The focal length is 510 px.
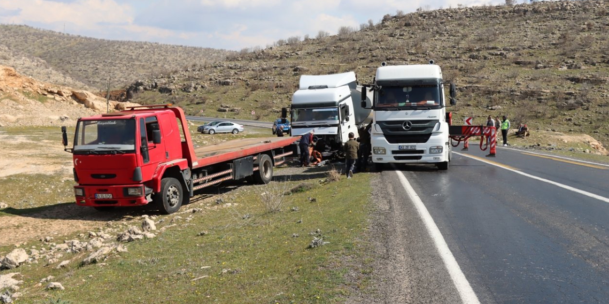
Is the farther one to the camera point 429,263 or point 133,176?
point 133,176

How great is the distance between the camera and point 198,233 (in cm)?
1086

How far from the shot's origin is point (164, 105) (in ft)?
47.1

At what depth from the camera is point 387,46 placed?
246 ft

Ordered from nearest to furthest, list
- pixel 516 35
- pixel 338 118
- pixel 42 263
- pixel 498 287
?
pixel 498 287, pixel 42 263, pixel 338 118, pixel 516 35

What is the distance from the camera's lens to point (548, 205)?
10.3 meters

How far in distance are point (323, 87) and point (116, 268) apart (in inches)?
590

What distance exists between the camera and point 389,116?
15680 millimetres

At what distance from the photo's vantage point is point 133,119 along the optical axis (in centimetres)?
1258

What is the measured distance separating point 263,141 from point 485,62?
166 ft

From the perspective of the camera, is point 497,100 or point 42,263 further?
point 497,100

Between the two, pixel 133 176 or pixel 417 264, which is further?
pixel 133 176

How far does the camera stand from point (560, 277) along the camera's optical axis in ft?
19.7

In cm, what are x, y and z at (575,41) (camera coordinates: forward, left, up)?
(6307, -3373, 1377)

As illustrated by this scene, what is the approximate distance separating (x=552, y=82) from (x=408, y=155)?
44275 mm

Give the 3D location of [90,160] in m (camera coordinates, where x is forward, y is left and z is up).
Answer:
(12.55, 5.31, -0.22)

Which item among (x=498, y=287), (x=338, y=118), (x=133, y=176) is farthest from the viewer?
(x=338, y=118)

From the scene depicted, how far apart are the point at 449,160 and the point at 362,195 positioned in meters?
8.07

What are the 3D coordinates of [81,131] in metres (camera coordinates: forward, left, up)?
(12.73, 5.60, 0.52)

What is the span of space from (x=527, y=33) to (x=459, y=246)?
71869mm

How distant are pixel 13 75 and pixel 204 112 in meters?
27.5

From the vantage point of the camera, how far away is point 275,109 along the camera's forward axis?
62812mm

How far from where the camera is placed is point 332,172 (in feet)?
52.7
